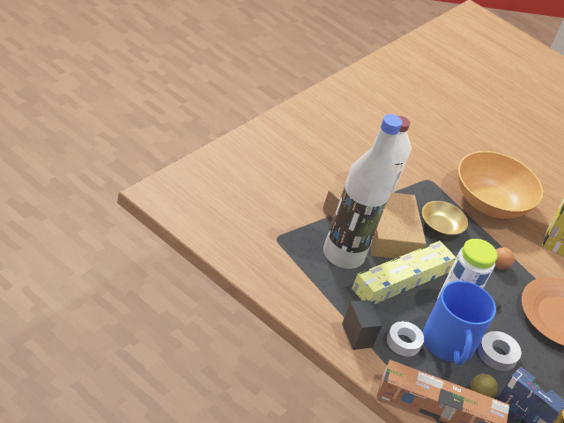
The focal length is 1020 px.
Depth of the bowl near (499, 184) from the viewer?
A: 7 ft
B: 13 ft
C: 24 ft
A
Tell me if the box near (398, 228) is beyond 9 ft from the camera.
A: Yes
B: No
B
Work out how far the bowl near (499, 184) is from the point at (535, 397).
A: 2 ft
B: 4 ft
A
